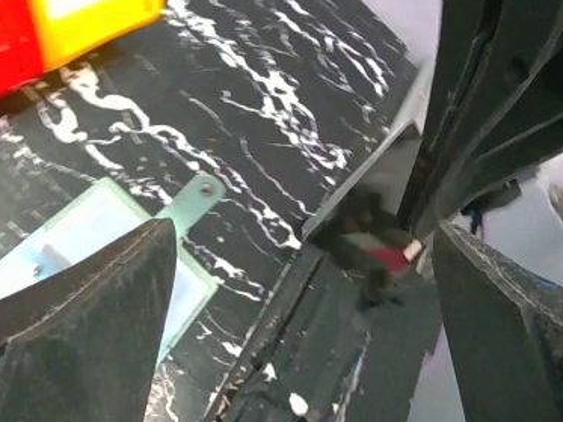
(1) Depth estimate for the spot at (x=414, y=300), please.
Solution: approximately 51.5 centimetres
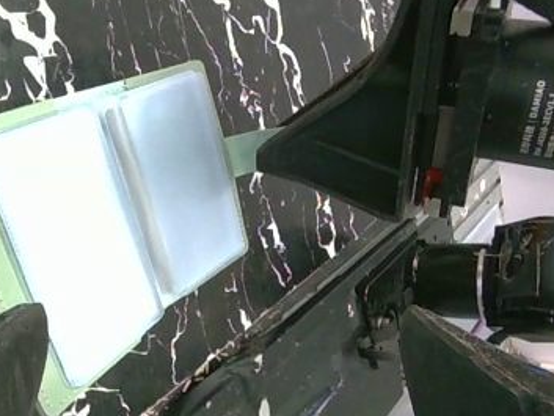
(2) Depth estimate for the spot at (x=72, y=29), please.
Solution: approximately 25.0 centimetres
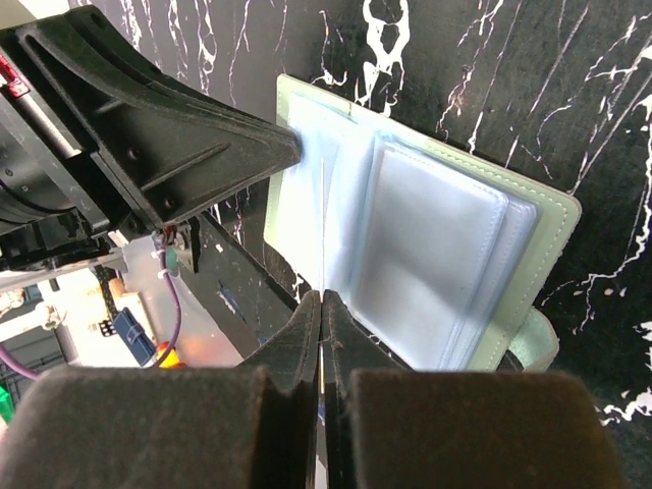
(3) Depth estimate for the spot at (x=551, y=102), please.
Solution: approximately 11.7 centimetres
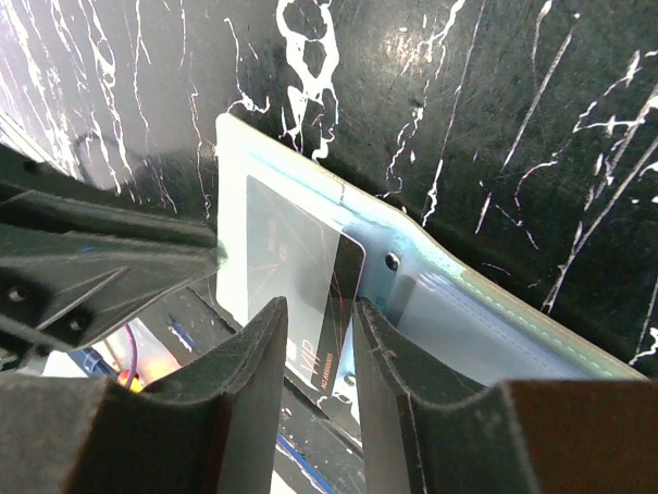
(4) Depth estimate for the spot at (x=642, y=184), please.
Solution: approximately 8.2 centimetres
